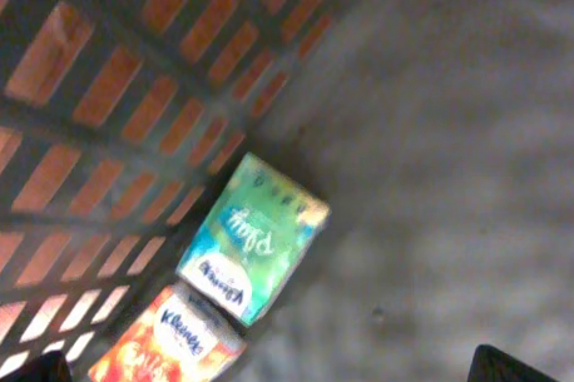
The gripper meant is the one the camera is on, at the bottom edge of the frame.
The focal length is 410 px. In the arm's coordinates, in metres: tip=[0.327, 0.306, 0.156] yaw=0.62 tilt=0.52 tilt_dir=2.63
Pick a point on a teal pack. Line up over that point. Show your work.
Teal pack: at (265, 221)
Going straight down, the gripper lands at: (329, 288)
Offset right in the picture ≈ -0.029 m
Offset up in the picture ≈ 0.037 m
Picture right, in the arm's axes = (cos(yaw), sin(yaw)) = (cos(0.62), sin(0.62)) = (0.814, 0.581)
Picture up, in the arm's axes = (-sin(yaw), cos(yaw)) = (-0.581, 0.814)
Move = offset right × picture right + offset up × picture up = -0.029 × (0.814, 0.581) + 0.037 × (-0.581, 0.814) = (-0.045, 0.013) m
New position = tip + move = (0.327, 0.306) + (-0.045, 0.013) = (0.282, 0.319) m
Length of the move = √((-0.045)² + 0.013²) = 0.047 m
Lined up already (within 0.02 m)? 0.047 ≥ 0.02, so no
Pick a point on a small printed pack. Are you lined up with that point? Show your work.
Small printed pack: at (178, 346)
Going straight down, the gripper lands at: (329, 288)
Offset right in the picture ≈ -0.077 m
Offset up in the picture ≈ -0.030 m
Picture right, in the arm's axes = (cos(yaw), sin(yaw)) = (cos(0.62), sin(0.62)) = (0.814, 0.581)
Picture up, in the arm's axes = (-sin(yaw), cos(yaw)) = (-0.581, 0.814)
Move = offset right × picture right + offset up × picture up = -0.077 × (0.814, 0.581) + (-0.030) × (-0.581, 0.814) = (-0.045, -0.069) m
New position = tip + move = (0.327, 0.306) + (-0.045, -0.069) = (0.282, 0.237) m
Length of the move = √((-0.045)² + (-0.069)²) = 0.082 m
Lined up (within 0.02 m)? 0.082 ≥ 0.02, so no
